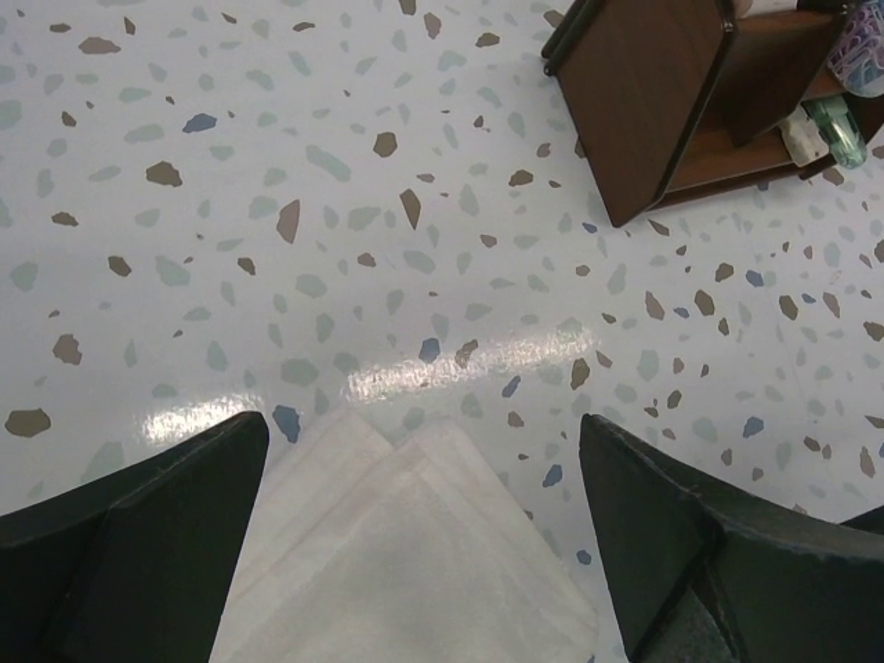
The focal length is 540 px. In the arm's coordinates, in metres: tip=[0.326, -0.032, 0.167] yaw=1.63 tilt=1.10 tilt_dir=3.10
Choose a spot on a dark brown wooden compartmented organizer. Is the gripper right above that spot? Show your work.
Dark brown wooden compartmented organizer: pixel (680, 90)
Spot straight below the gripper: (379, 446)
Offset right in the image ≈ 0.144 m
Offset up in the image ≈ 0.181 m
Image right, in the arm's axes = (cos(yaw), sin(yaw)) = (cos(1.63), sin(1.63)) = (-0.059, 0.998)
Image up, in the arm's axes = (-sin(yaw), cos(yaw)) = (-0.998, -0.059)
Move = offset right × image right + offset up × image up = 0.144 × (-0.059, 0.998) + 0.181 × (-0.998, -0.059) = (-0.189, 0.133) m
Goal = tip + move = (0.326, -0.032) + (-0.189, 0.133) = (0.137, 0.101) m
Length of the move = √((-0.189)² + 0.133²) = 0.231 m
Lined up (within 0.02 m)? 0.231 ≥ 0.02, so no
